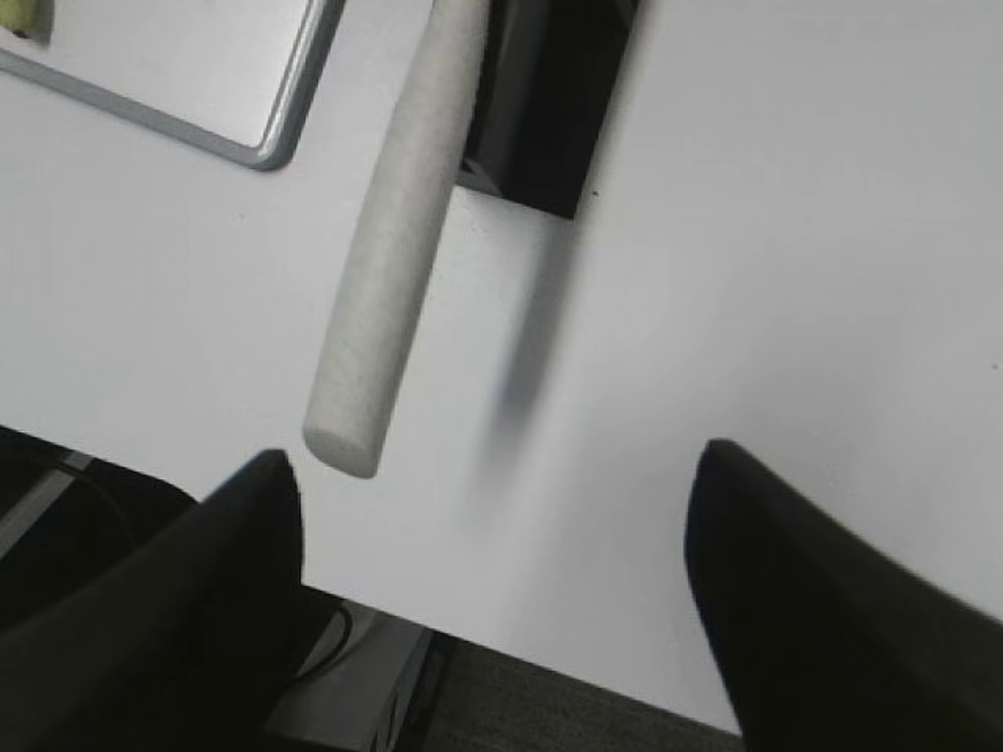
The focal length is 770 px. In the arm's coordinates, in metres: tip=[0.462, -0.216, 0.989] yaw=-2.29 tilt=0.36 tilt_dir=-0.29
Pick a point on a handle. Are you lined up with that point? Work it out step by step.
Handle: at (392, 235)
Going straight down, the gripper lands at: (561, 359)
Error right in the picture ≈ -0.032 m
Error up in the picture ≈ 0.045 m
Picture right, in the arm's axes = (cos(yaw), sin(yaw)) = (cos(-2.29), sin(-2.29)) = (-0.659, -0.752)
Picture up, in the arm's axes = (-sin(yaw), cos(yaw)) = (0.752, -0.659)
Move = error right × picture right + error up × picture up = -0.032 × (-0.659, -0.752) + 0.045 × (0.752, -0.659) = (0.055, -0.006) m
Goal = tip + move = (0.462, -0.216) + (0.055, -0.006) = (0.517, -0.222) m
Distance to move = √(0.055² + (-0.006)²) = 0.055 m
Lined up (within 0.02 m)? 0.055 ≥ 0.02, so no
